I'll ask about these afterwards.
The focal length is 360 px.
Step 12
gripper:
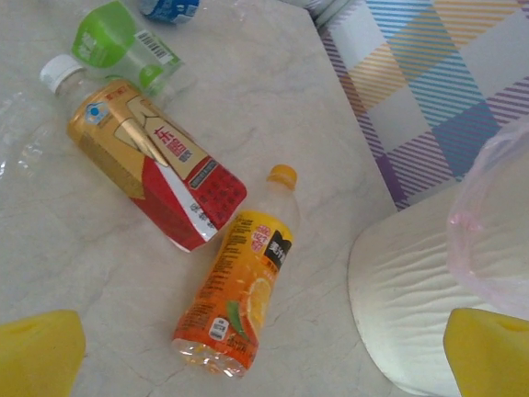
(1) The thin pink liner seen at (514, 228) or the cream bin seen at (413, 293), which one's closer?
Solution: It's the thin pink liner.
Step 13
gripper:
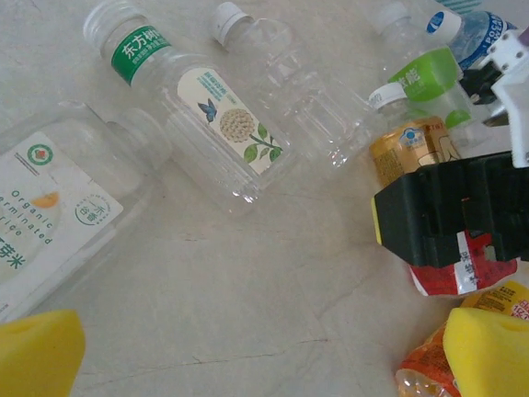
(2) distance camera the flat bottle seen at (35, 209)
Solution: It's about 17.3 centimetres away.
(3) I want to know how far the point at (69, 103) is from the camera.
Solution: It's roughly 19.7 centimetres from the lens.
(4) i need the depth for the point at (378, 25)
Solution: Estimated at 36.1 centimetres.
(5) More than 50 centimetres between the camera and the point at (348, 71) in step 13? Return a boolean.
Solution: False
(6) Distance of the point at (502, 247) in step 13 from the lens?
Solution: Roughly 20.0 centimetres.
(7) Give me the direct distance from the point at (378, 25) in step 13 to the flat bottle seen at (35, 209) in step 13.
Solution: Roughly 34.5 centimetres in a straight line.
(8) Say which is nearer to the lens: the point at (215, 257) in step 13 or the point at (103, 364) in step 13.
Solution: Looks like the point at (103, 364) in step 13.
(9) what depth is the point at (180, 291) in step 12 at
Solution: The depth is 30.6 centimetres.
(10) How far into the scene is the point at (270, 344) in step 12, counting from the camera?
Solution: I'd estimate 33.9 centimetres.
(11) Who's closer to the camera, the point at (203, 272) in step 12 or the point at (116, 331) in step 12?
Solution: That would be the point at (116, 331) in step 12.
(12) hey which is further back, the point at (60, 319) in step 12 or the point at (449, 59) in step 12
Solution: It's the point at (449, 59) in step 12.
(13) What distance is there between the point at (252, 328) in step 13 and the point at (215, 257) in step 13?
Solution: The distance is about 5.5 centimetres.
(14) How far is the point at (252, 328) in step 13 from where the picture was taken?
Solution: 25.2 centimetres, roughly.
